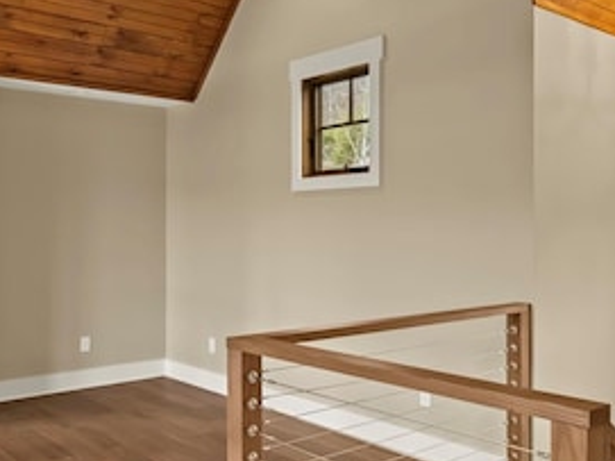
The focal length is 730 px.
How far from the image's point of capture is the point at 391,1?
14.6 ft

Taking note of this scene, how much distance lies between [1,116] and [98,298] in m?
1.60

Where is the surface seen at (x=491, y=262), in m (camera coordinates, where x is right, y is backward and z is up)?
(1.00, -3.86, -0.17)

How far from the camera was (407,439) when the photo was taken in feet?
13.9

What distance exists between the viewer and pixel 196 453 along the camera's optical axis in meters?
4.33

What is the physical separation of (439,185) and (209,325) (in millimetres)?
2602

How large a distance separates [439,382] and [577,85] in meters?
2.69

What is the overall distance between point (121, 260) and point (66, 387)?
112cm

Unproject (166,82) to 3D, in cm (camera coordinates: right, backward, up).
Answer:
(-113, -600, 119)

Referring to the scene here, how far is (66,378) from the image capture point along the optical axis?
19.5 ft

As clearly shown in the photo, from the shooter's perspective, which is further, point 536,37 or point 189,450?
point 189,450

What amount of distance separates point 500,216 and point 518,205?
4.9 inches

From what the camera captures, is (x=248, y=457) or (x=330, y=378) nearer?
(x=248, y=457)

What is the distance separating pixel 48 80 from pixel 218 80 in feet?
4.19

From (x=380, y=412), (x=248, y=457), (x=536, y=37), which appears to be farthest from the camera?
(x=380, y=412)

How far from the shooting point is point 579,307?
4.01 m

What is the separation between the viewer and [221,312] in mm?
5810

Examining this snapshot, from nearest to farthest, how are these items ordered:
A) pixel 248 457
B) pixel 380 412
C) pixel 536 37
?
pixel 248 457, pixel 536 37, pixel 380 412

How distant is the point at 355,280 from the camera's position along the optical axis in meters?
4.63

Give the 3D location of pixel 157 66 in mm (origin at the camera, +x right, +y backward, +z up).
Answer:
(-1171, -5841, 1285)

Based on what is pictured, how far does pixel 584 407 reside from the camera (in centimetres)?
149

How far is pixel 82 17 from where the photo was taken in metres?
5.18

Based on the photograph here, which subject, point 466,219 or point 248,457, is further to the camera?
point 466,219
